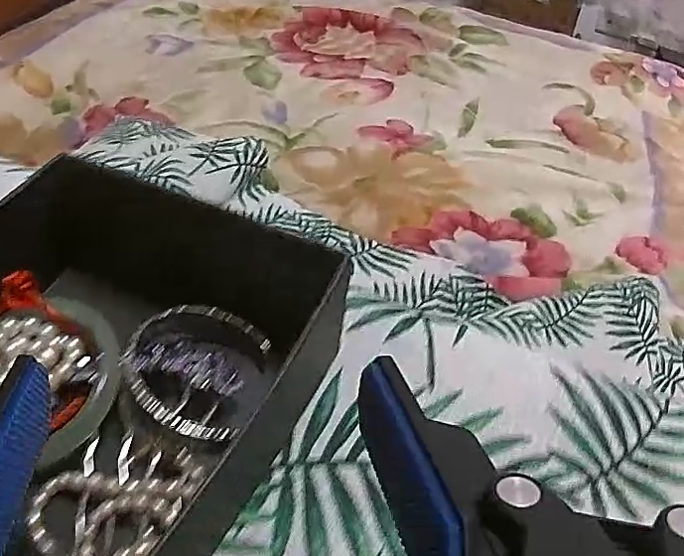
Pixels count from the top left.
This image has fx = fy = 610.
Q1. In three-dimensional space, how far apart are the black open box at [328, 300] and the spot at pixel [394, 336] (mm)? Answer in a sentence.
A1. The segment joining the black open box at [328, 300] and the spot at pixel [394, 336] has a length of 67 mm.

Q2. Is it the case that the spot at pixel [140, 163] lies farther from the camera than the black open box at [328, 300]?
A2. yes

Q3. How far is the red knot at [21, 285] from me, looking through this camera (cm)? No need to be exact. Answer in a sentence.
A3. The red knot at [21, 285] appears at a camera distance of 21 cm.

